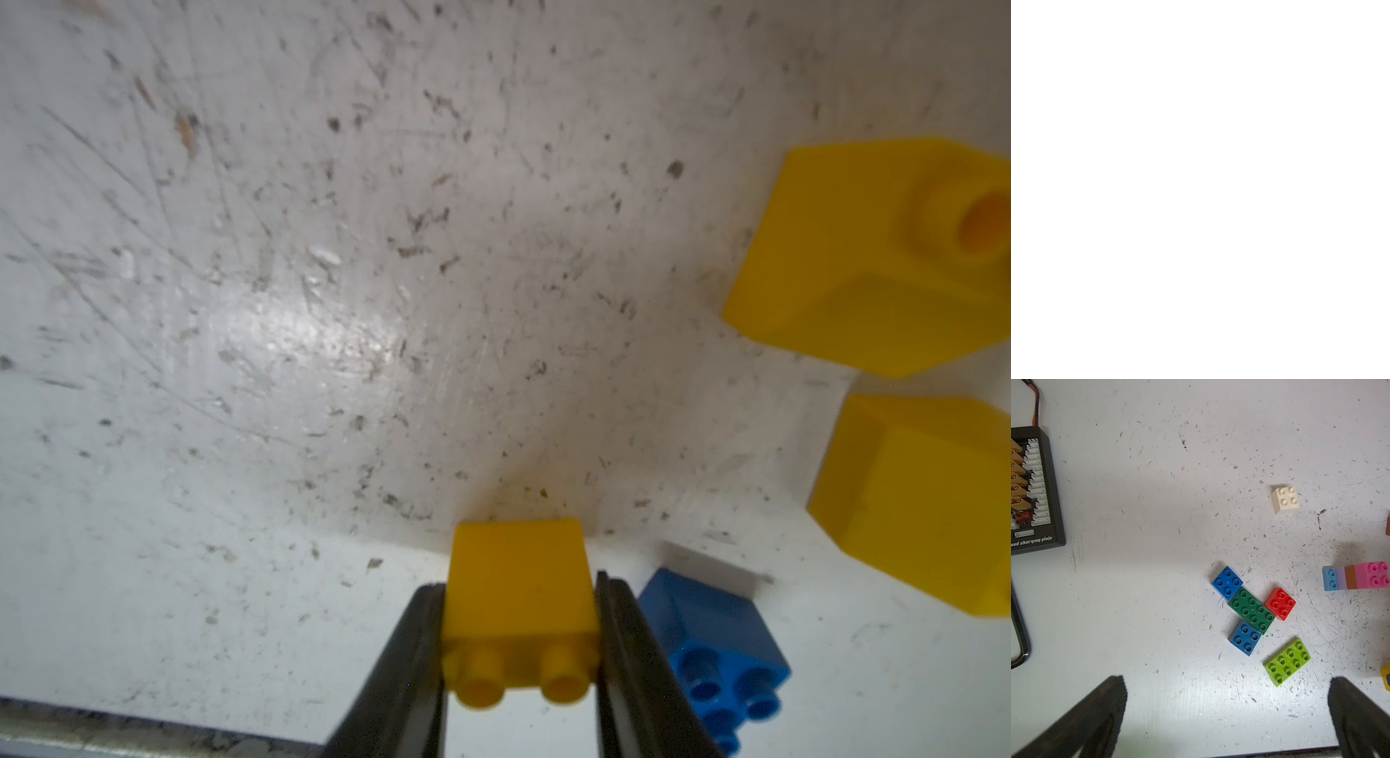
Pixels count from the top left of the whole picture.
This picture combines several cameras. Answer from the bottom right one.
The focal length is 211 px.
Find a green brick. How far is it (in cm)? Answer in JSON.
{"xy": [1250, 610], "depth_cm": 29.2}
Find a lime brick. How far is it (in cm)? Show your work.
Position in the image: (1287, 661)
Endpoints: (1269, 676), (1305, 646)
Size in pixels = √((1305 − 1269)² + (676 − 646)²) = 47 px
Physical size ≈ 6.3 cm
Depth = focal length × physical size ÷ size in pixels = 211 × 6.3 ÷ 47 = 28.3 cm
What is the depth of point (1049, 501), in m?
0.259
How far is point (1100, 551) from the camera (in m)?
0.278
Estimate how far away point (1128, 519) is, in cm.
28.9
